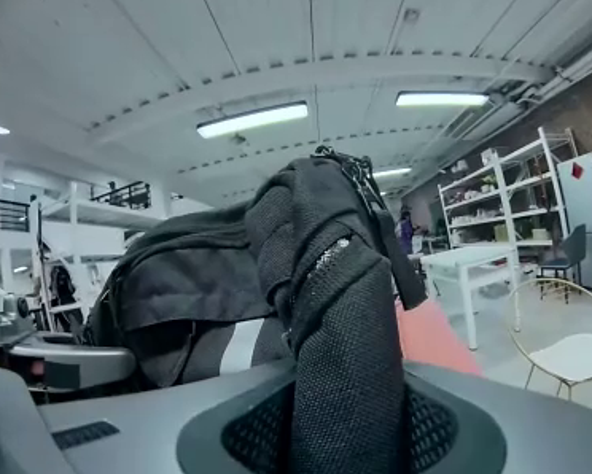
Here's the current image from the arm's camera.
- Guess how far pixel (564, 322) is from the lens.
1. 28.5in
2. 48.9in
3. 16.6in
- 2. 48.9in
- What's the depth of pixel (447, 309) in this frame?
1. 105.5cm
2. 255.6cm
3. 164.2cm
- 2. 255.6cm
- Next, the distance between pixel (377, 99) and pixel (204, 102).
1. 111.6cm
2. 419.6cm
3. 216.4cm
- 3. 216.4cm
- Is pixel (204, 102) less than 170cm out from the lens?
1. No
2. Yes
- 1. No
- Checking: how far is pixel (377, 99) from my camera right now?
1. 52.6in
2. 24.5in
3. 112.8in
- 3. 112.8in
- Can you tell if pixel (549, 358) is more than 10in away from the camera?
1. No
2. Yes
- 2. Yes
